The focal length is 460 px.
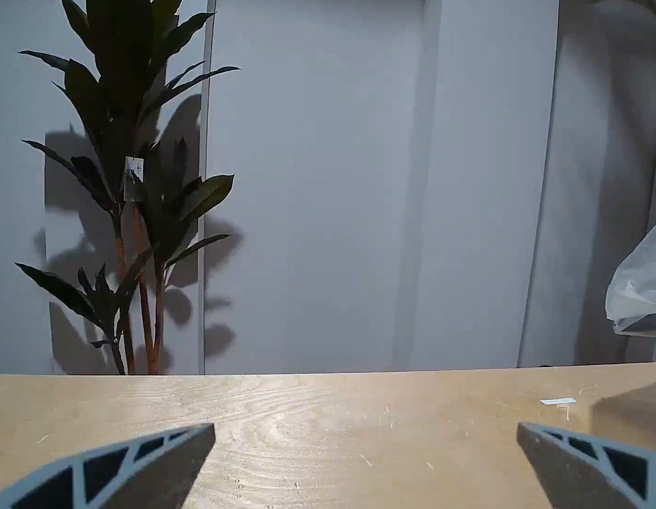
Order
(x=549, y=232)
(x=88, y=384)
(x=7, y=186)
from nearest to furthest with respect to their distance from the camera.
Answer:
1. (x=88, y=384)
2. (x=7, y=186)
3. (x=549, y=232)

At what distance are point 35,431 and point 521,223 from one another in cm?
173.4

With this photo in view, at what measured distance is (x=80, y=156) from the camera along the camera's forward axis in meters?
1.455

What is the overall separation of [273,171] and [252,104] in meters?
0.253

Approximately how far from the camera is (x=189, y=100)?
1.490 metres

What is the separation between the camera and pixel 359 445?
0.370 m

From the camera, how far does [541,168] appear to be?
1.723 meters

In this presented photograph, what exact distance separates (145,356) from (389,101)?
1302 millimetres

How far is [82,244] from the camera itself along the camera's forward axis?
1488 millimetres

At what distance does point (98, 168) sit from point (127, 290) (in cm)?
44.1

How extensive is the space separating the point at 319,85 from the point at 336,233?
55.9 cm

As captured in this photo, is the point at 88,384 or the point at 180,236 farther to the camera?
the point at 180,236

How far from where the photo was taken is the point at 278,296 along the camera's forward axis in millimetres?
1819

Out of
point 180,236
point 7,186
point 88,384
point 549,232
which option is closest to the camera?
point 88,384

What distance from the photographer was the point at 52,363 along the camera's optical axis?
1.543 metres

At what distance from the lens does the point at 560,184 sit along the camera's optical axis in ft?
6.395

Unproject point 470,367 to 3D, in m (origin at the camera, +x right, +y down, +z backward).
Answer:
(0.584, 0.460, -1.786)

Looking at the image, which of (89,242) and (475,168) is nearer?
(89,242)

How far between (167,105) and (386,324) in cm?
114.8

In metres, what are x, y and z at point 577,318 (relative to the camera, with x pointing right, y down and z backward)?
(1.212, 0.296, -2.048)

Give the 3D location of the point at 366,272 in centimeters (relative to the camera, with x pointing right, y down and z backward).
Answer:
(15.2, 6.9, -185.1)

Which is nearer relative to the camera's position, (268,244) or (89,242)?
(89,242)

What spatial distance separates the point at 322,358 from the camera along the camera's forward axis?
6.133 ft
